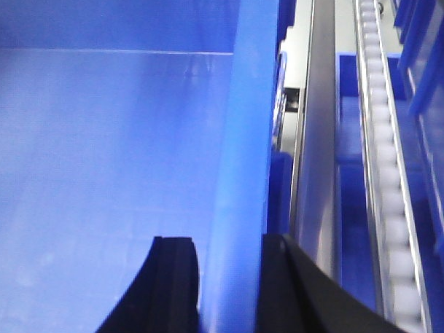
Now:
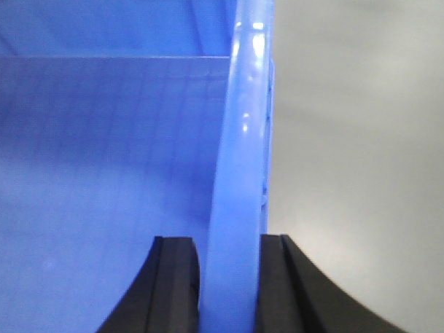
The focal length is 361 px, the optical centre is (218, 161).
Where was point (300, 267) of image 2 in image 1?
on the gripper
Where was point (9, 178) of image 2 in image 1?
[12, 176]
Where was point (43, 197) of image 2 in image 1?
[46, 195]
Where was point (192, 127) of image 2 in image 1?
[194, 125]
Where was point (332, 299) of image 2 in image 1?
on the gripper
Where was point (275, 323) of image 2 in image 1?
on the gripper
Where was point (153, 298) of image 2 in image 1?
on the gripper
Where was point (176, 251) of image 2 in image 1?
on the gripper
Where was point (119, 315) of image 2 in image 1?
on the gripper
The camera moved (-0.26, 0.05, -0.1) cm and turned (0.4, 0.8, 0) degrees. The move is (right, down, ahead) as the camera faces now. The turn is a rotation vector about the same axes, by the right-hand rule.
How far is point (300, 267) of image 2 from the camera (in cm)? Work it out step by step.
In image 1: it moves with the camera, so can't triangulate
Estimated depth ≈ 9.5 cm
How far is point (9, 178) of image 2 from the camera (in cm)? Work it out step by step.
In image 1: (12, 176)
Lens distortion: small
Without the rotation = (12, 176) rotated by (-0.4, -0.8, 0) degrees = (5, 179)
Parallax in x = 5 - 9 = -4 px, too small to triangulate
Estimated depth ≈ 30.8 cm
